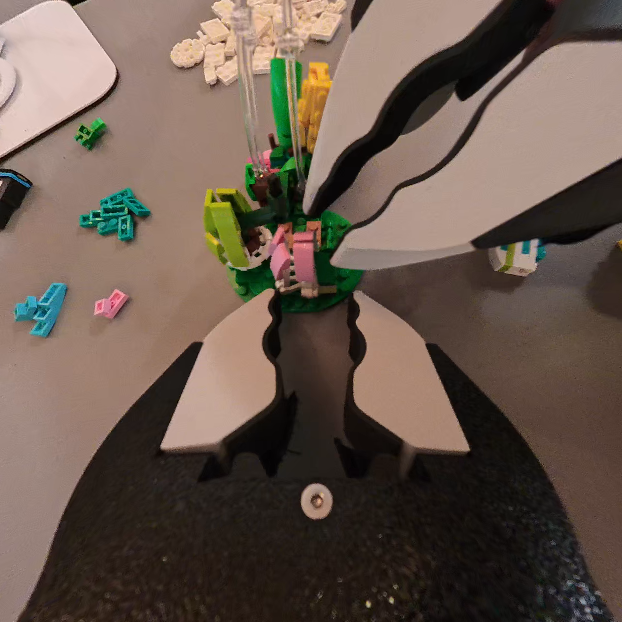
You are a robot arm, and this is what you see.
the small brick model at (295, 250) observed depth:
11.0 centimeters
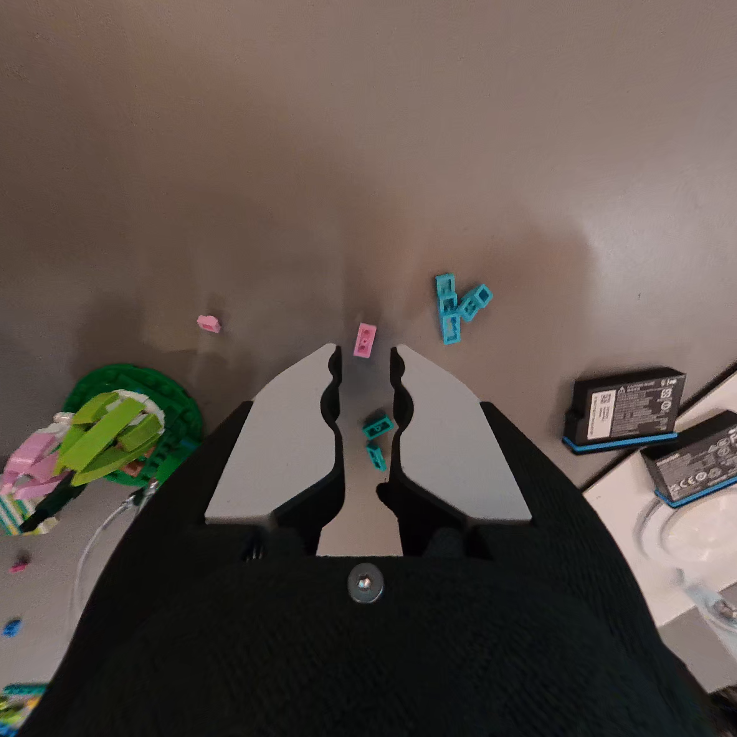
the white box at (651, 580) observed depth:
22.8 centimeters
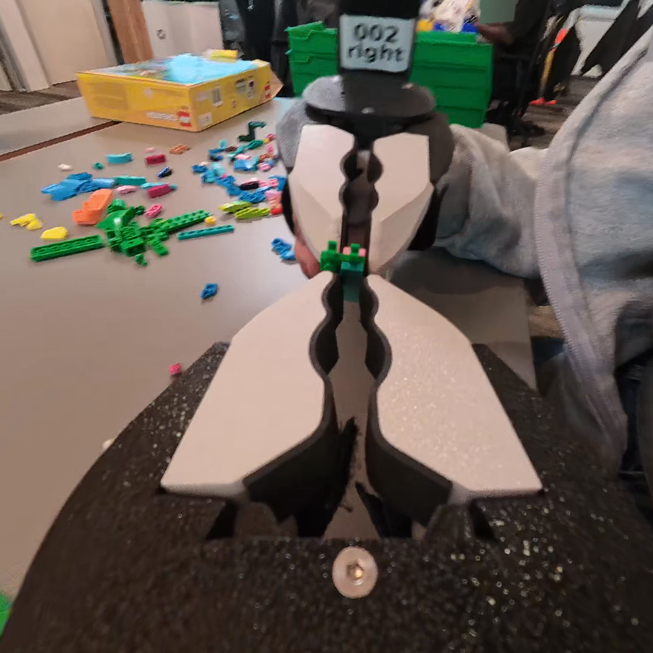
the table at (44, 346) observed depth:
23.8 centimeters
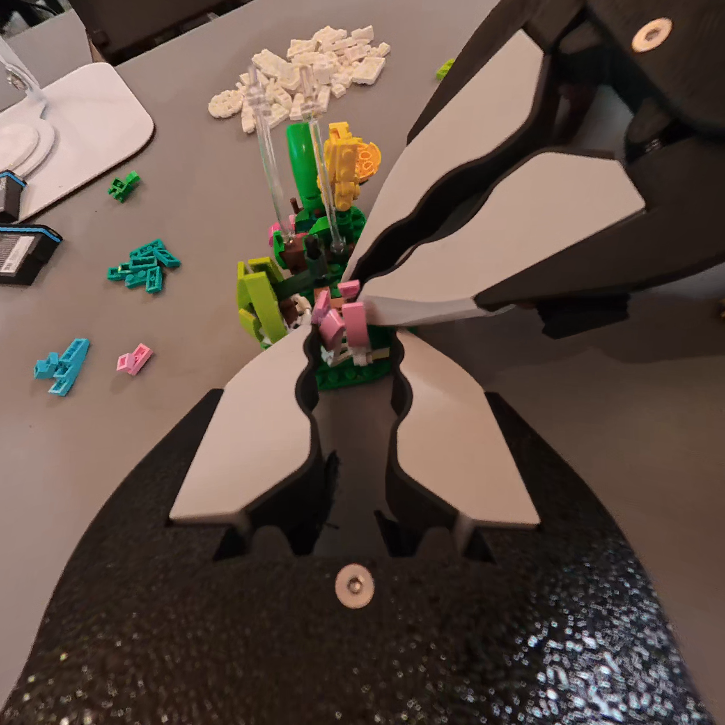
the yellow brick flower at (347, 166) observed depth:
13.6 centimeters
